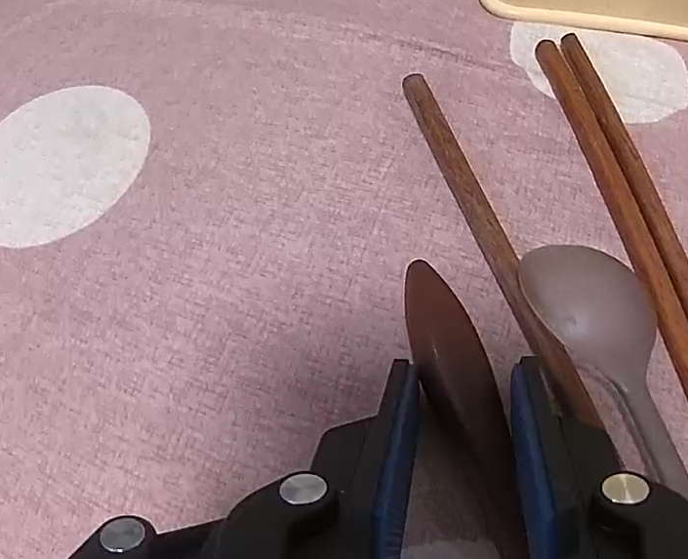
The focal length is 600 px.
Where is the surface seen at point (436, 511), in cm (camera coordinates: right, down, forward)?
(1.7, 4.8, 11.7)

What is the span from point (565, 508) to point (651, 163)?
5.23 inches

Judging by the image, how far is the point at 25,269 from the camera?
152 millimetres

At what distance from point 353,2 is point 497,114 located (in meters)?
0.079

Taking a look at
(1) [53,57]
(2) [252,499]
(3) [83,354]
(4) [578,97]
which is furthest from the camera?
(1) [53,57]

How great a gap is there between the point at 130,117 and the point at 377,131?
0.081 metres

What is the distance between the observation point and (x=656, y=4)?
0.633 ft

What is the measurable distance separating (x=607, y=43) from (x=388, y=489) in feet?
0.621

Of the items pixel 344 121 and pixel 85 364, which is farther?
pixel 344 121

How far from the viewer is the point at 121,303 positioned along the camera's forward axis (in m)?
0.146

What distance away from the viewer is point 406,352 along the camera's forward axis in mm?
137

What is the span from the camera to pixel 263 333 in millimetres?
141

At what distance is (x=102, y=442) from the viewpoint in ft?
0.416

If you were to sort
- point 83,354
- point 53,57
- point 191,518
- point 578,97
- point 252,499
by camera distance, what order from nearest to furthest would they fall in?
1. point 252,499
2. point 191,518
3. point 83,354
4. point 578,97
5. point 53,57

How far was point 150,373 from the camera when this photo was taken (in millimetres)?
136

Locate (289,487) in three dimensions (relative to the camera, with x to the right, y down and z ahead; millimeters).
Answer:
(-9, 29, 81)

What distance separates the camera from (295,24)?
0.674ft

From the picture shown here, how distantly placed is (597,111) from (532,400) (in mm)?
115

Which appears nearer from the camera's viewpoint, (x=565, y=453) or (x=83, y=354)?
(x=565, y=453)

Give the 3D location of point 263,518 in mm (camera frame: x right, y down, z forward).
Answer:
(-12, 31, 75)

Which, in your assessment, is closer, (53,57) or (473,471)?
(473,471)

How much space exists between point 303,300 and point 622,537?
0.309ft

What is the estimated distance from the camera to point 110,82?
0.192 metres
